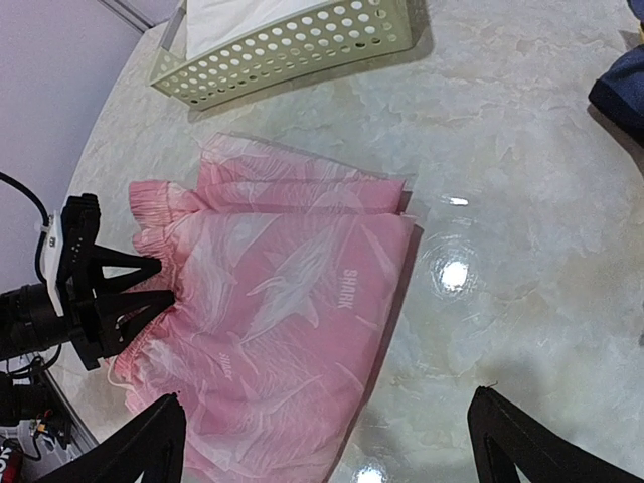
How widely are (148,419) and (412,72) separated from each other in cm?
30.6

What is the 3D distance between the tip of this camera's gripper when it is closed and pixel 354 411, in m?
0.14

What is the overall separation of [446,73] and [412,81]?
0.03 m

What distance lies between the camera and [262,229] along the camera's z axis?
263 mm

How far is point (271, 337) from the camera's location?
23.6 cm

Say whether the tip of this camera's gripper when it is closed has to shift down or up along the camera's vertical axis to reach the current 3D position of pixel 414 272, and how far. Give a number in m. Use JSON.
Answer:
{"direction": "up", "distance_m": 0.030}

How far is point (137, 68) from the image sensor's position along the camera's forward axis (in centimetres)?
53.6

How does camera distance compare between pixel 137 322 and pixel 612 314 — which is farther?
pixel 137 322

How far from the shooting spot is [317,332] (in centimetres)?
22.4

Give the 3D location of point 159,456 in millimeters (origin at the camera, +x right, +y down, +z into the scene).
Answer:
(-46, 61, 75)

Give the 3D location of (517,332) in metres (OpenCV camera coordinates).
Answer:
(0.126, 0.060, 0.193)

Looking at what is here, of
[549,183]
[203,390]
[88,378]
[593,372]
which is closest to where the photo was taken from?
[593,372]

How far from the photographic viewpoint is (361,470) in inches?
8.32

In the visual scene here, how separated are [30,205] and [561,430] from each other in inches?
32.97

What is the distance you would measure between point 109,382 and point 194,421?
0.21m

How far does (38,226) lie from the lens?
20.87 inches

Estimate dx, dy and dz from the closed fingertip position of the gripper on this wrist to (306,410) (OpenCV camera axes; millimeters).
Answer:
(-13, 62, 119)

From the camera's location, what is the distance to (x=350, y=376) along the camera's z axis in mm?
211

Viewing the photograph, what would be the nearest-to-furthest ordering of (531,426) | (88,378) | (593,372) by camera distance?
(531,426)
(593,372)
(88,378)

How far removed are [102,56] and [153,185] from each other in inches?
20.91

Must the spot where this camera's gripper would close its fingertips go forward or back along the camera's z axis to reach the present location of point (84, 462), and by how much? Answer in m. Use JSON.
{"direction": "back", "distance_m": 0.042}

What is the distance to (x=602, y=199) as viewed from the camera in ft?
0.60

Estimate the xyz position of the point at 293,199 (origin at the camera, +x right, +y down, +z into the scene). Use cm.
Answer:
(-2.3, -3.1, 26.4)

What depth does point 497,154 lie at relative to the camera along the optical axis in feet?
0.74

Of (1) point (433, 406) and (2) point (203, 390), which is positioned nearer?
(1) point (433, 406)

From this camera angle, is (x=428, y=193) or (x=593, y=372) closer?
(x=593, y=372)

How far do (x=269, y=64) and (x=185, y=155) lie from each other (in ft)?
0.50
